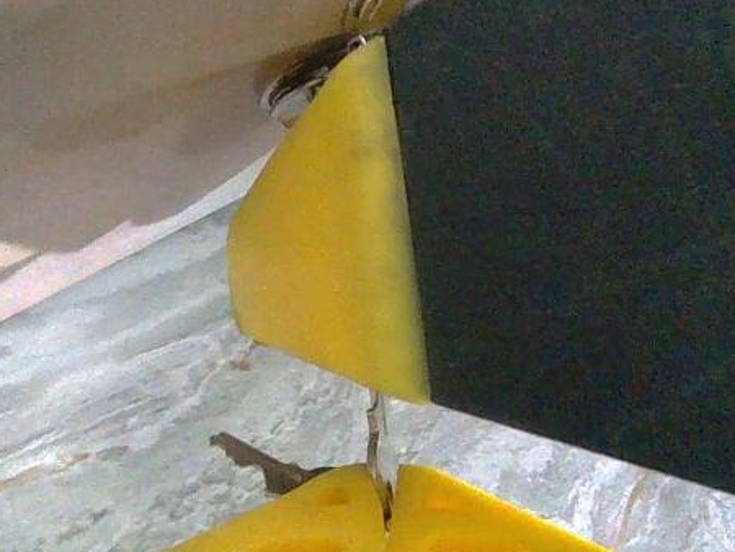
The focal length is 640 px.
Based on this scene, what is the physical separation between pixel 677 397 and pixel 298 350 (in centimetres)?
4.8

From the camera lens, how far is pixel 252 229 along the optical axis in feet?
0.302

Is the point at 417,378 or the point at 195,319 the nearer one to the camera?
the point at 417,378

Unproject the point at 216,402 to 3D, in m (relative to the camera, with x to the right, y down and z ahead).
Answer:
(-0.032, 0.026, 0.135)

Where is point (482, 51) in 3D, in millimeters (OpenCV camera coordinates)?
(11, -21, 58)

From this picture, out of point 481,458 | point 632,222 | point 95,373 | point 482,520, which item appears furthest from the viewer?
point 481,458

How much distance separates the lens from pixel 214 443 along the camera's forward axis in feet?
0.432

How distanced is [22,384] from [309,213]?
73mm

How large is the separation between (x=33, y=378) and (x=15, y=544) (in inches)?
1.11

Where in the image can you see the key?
(374, 435)

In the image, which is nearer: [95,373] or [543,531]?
[543,531]

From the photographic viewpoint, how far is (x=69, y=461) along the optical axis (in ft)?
0.383

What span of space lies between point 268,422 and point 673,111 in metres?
0.111

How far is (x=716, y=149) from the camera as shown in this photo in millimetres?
45

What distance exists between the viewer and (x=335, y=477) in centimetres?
8.5

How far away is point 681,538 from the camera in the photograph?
7.69 inches

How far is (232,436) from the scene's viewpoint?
0.440 feet

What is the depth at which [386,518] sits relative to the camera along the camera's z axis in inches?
2.92
